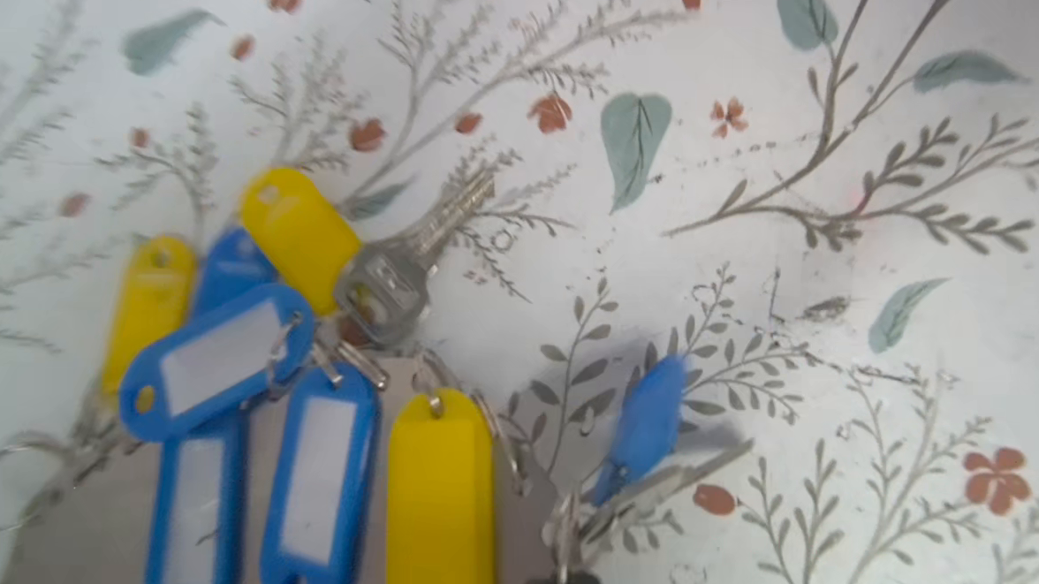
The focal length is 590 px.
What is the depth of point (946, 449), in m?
0.136
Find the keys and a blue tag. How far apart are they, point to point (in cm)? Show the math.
Keys: at (322, 491), depth ≈ 11.7 cm
Blue tag: at (649, 420), depth ≈ 13.3 cm
Gap across the image ≈ 6.7 cm
Depth gap = 13.3 - 11.7 = 1.6 cm
Total distance = √(gap across the image² + depth gap²) = √(6.7² + 1.6²) = 6.9 cm
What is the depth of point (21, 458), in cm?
16.9
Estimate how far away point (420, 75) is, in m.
0.180
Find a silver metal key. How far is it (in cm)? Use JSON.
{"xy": [405, 266], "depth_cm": 16.1}
